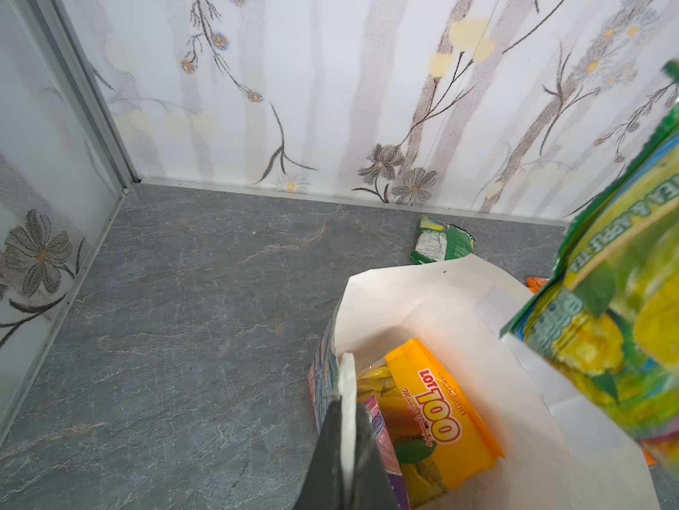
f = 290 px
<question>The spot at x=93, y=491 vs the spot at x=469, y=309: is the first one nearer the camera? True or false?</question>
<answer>false</answer>
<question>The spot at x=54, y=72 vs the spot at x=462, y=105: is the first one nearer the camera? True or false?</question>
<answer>true</answer>
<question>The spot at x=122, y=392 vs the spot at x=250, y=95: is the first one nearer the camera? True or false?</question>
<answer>true</answer>
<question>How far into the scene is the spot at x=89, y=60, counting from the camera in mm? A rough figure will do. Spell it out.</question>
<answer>four hundred twenty-six millimetres</answer>
